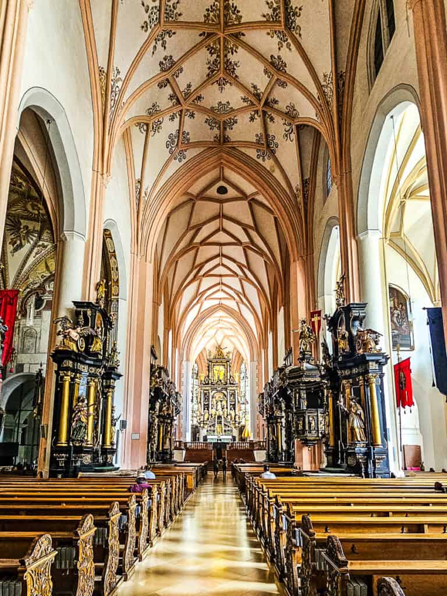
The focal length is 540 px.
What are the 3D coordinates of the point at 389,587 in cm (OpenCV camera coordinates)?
(63, 110, 204)

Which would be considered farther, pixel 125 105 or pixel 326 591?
pixel 125 105

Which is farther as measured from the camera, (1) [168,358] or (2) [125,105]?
(1) [168,358]

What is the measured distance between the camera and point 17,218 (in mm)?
18703

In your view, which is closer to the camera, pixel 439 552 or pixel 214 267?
pixel 439 552

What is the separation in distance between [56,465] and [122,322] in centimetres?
701

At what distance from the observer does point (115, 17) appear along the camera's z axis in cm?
1310

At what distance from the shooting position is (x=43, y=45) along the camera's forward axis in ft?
32.8

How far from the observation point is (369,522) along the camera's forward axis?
416cm

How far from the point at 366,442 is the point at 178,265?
19.3 meters

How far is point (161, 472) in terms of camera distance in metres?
13.7

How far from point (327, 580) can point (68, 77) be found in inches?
445

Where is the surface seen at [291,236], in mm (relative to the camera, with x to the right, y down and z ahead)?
(2459, -2207, 19359)

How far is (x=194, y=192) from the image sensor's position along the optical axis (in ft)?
74.8

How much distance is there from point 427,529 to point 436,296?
677 inches

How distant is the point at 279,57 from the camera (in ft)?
50.3

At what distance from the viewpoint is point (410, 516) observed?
463 centimetres

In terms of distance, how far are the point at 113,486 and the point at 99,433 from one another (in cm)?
598

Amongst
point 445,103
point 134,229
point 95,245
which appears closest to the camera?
point 445,103

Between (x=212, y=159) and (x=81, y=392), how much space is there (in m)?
11.5

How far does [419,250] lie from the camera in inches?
800

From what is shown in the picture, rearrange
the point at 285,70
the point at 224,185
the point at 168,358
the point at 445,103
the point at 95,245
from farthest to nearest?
the point at 168,358 → the point at 224,185 → the point at 285,70 → the point at 95,245 → the point at 445,103

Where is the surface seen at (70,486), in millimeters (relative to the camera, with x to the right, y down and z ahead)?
(-2225, 2742, 7844)
